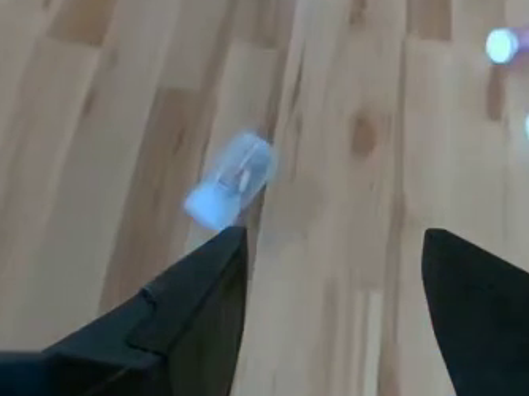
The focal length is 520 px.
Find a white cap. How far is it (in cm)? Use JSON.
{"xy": [211, 201], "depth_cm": 31.2}
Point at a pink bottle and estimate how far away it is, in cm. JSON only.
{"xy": [510, 41], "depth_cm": 41.0}
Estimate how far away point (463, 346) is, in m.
0.09
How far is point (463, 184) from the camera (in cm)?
38.1
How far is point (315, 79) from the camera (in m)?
0.39
